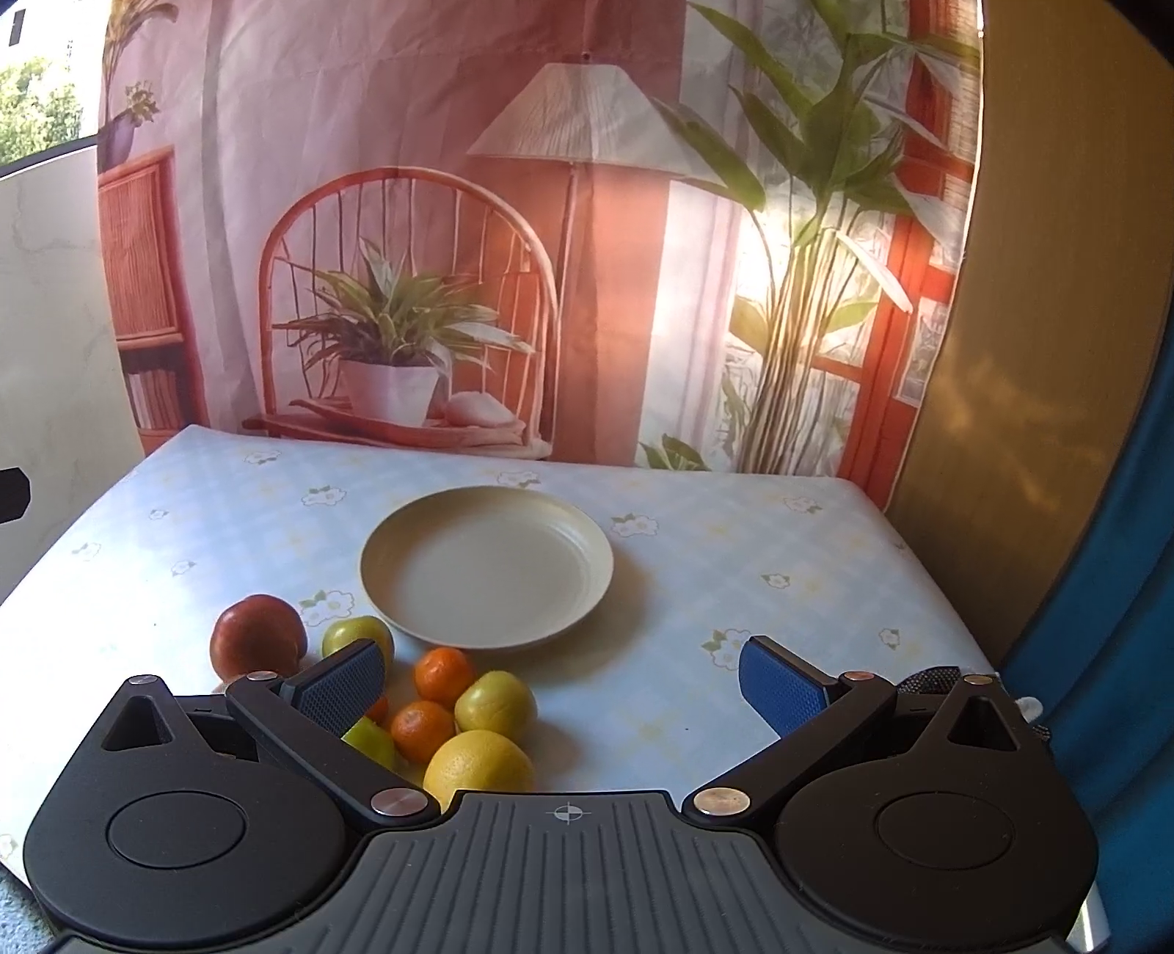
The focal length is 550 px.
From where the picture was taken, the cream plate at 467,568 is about 438 millimeters away.
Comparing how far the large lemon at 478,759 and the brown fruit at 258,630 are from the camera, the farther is the brown fruit.
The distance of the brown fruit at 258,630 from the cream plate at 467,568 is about 181 millimeters.
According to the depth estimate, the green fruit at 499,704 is 286 millimeters from the camera.
